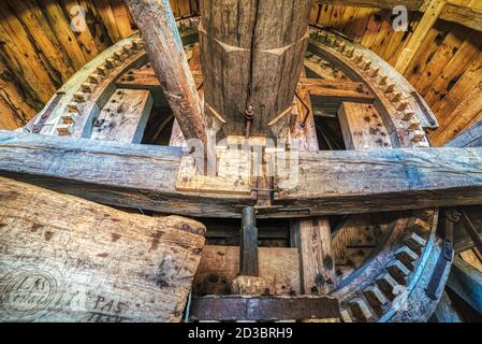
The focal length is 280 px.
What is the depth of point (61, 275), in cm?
100.6
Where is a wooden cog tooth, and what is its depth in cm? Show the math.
Position in the image: (376, 299)
Opposite edges: (368, 287), (382, 313)
Span in pixels = √((382 − 368)² + (313 − 287)²) = 30 px
True span ≈ 15.4 cm
Depth = focal length × true span / span in pixels = 280 × 15.4 / 30 = 143.7 cm
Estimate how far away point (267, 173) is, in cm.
143.0
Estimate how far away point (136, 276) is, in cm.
105.0
